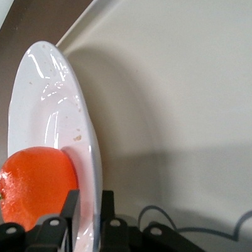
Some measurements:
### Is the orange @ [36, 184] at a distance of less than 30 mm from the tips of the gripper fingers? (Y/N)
N

